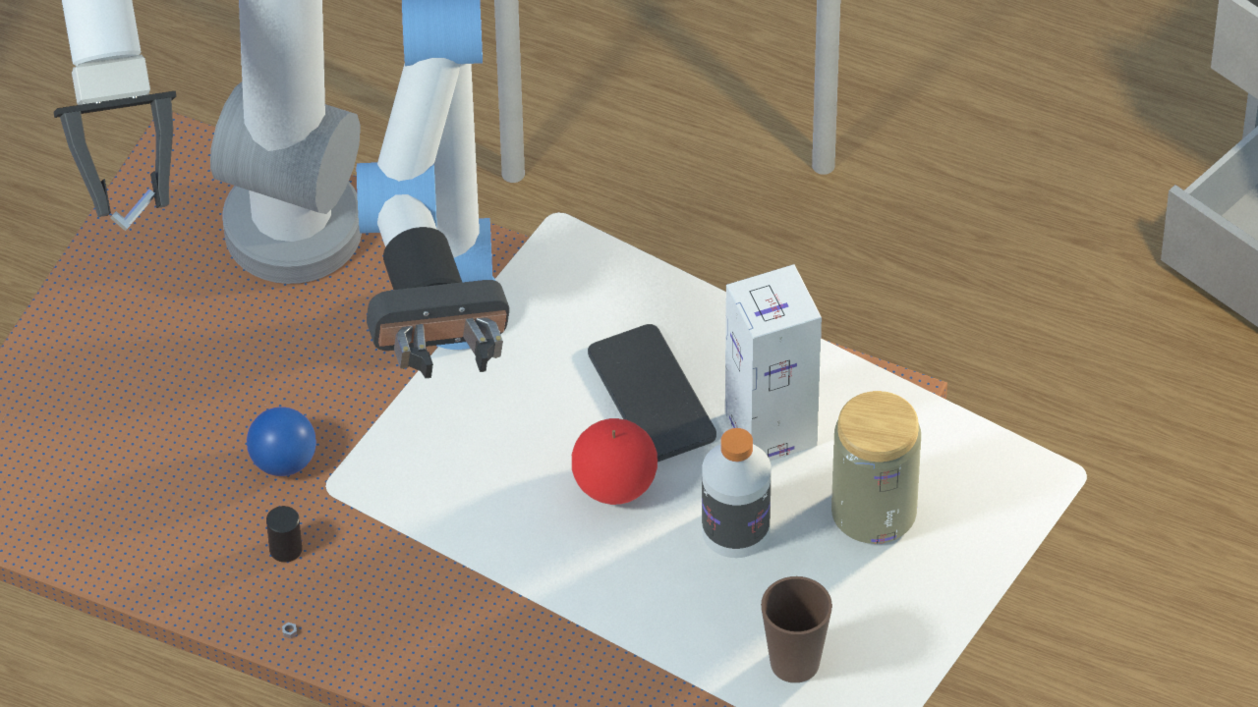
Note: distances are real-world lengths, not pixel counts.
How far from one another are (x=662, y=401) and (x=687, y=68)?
4.863 ft

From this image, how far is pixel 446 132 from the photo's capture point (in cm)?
493.3

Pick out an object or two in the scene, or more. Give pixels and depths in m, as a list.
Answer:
- hex key (134, 212): 4.778 m
- cup (795, 626): 4.903 m

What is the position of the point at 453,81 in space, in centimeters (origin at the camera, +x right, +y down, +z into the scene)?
(-16.3, -25.3, 487.4)

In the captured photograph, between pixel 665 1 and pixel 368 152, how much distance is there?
44.2 centimetres

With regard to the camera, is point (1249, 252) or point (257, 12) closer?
point (257, 12)

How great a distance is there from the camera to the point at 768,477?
4.918m

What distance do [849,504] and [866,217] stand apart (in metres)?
1.451

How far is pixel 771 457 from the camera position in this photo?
505.2 cm

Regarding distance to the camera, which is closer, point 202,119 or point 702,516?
point 702,516

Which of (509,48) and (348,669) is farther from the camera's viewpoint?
(509,48)

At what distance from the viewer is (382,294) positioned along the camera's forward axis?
4.787 m

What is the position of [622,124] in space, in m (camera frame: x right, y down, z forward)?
(-0.008, -0.283, 6.462)

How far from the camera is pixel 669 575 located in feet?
16.315

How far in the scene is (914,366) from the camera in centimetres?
622.6

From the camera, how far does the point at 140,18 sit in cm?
657.6

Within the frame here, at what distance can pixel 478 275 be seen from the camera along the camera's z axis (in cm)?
506.5

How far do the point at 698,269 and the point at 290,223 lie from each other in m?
1.232
